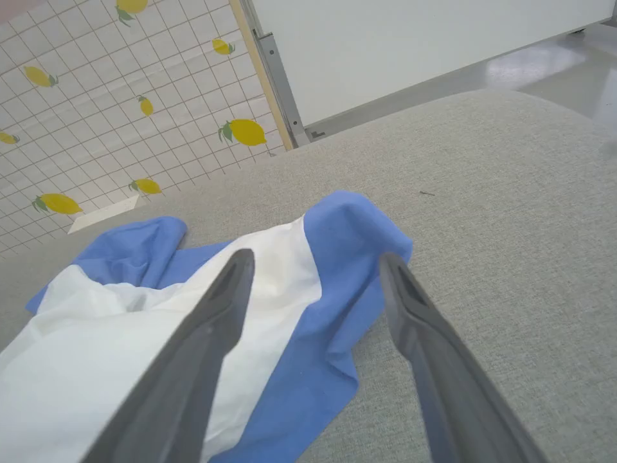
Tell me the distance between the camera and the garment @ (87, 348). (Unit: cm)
16 centimetres
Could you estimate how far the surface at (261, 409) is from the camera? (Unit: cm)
17 centimetres
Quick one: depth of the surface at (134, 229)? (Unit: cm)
31 centimetres
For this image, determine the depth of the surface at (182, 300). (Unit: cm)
20 centimetres
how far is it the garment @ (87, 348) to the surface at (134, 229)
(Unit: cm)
17 centimetres
